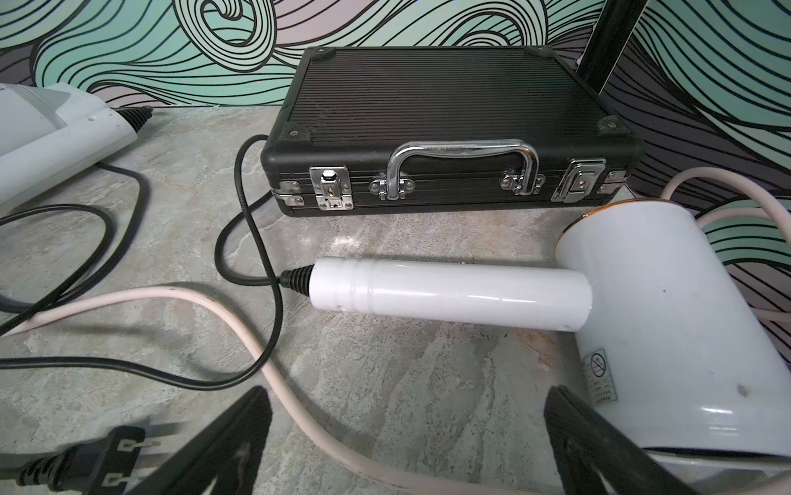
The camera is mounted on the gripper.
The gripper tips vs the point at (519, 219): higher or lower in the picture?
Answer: The gripper tips are lower in the picture.
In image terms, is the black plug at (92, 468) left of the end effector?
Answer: Yes.
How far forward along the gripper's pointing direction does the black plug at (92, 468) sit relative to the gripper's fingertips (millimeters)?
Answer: Still 11 mm.
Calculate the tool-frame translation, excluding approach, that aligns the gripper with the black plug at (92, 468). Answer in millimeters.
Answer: Go 150 mm to the left and 61 mm down.
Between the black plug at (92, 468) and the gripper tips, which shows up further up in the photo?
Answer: In the photo, the gripper tips appear further up.
